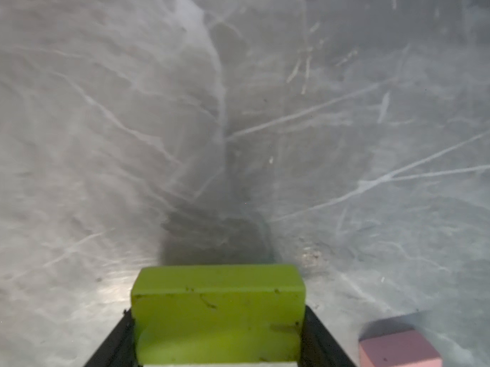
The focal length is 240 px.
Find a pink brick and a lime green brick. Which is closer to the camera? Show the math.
Pink brick: pixel (399, 359), depth ≈ 10.8 cm
Lime green brick: pixel (212, 313), depth ≈ 8.2 cm
Comparison: 8.2 < 10.8
Closer to the camera: lime green brick
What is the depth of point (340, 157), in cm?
10.2
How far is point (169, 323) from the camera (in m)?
0.083
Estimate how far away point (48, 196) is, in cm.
10.3
